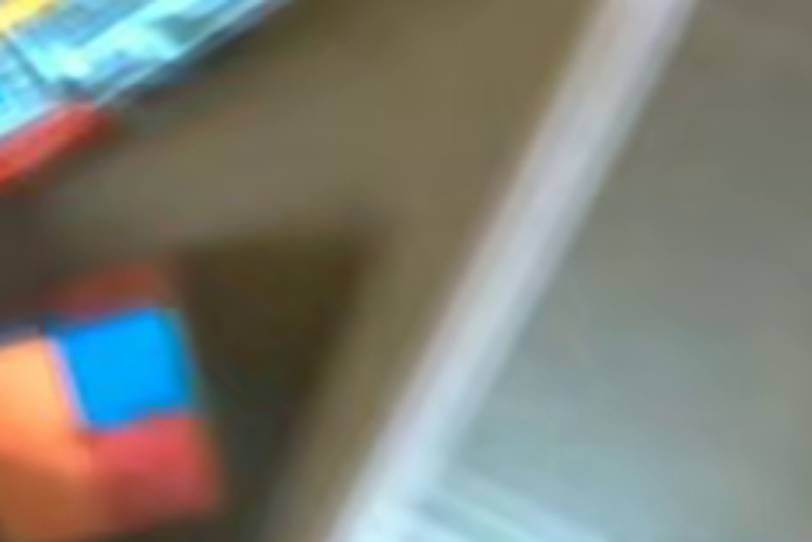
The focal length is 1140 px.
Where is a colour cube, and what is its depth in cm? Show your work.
Location: (68, 396)
Opposite edges: (49, 321), (120, 533)
Span in pixels = √((120 − 49)² + (533 − 321)²) = 224 px
Actual span ≈ 5.4 cm
Distance = focal length × actual span / span in pixels = 1140 × 5.4 / 224 = 27.5 cm
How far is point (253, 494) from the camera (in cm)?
31.9
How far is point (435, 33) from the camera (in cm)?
31.0
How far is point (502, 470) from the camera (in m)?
0.330
